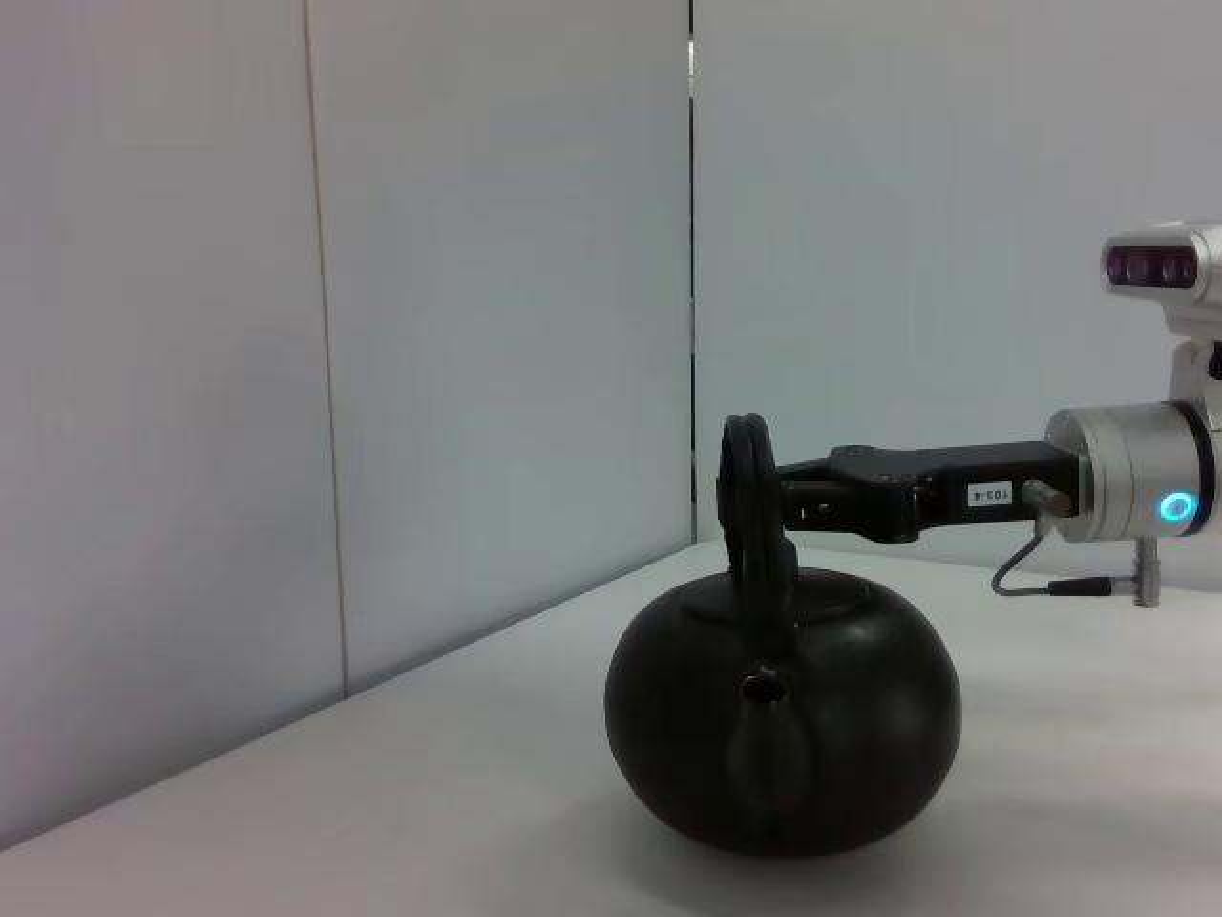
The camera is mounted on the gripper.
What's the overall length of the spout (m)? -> 0.047 m
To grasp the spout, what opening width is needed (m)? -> 0.026 m
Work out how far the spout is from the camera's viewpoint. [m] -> 0.388 m
